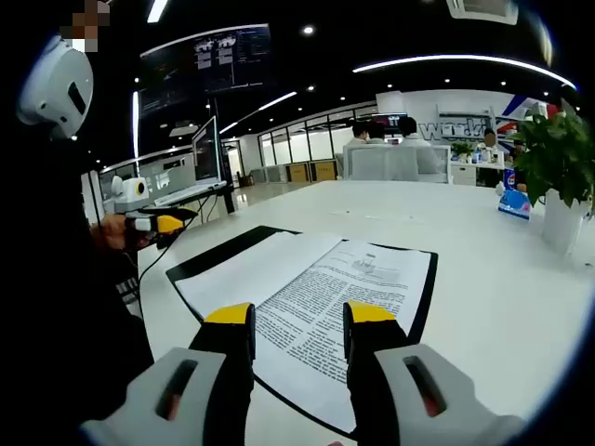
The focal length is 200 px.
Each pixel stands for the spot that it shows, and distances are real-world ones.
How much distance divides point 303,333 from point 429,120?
5.118 m

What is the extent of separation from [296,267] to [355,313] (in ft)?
0.824

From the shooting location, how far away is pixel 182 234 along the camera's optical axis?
2.145ft

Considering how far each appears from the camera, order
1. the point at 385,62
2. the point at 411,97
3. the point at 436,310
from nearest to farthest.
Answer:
the point at 436,310 → the point at 385,62 → the point at 411,97

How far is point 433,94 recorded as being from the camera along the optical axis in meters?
3.099

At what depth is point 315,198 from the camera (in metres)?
0.848

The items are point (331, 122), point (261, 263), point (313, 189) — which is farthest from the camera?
point (331, 122)

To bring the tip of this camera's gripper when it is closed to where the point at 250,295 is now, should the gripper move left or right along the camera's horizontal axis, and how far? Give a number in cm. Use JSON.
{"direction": "left", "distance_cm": 8.5}

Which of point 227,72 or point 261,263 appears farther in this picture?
point 227,72

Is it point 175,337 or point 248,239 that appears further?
point 248,239

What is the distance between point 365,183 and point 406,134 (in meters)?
1.279

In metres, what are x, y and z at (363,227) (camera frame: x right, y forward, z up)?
(0.161, 0.463, -0.016)

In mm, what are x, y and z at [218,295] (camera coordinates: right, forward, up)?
(-130, 281, -122)

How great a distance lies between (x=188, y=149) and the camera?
514.9cm

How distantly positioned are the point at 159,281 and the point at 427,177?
1993 millimetres

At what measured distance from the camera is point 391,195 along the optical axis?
0.711m

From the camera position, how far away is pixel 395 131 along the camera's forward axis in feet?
8.587

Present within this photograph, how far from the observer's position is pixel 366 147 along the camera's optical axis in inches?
46.86

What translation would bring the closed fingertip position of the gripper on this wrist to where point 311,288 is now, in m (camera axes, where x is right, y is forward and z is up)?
(0.008, 0.145, -0.044)

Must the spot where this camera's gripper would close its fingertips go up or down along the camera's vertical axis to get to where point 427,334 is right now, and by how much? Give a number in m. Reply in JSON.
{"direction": "down", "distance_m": 0.068}

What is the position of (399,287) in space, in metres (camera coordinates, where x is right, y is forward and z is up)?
(0.139, 0.234, -0.092)

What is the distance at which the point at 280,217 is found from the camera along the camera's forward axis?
2.145 ft

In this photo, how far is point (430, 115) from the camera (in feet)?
11.022

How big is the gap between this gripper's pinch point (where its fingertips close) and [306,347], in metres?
0.090

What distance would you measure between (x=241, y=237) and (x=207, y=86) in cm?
61.3

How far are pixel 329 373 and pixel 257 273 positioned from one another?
22.9 centimetres
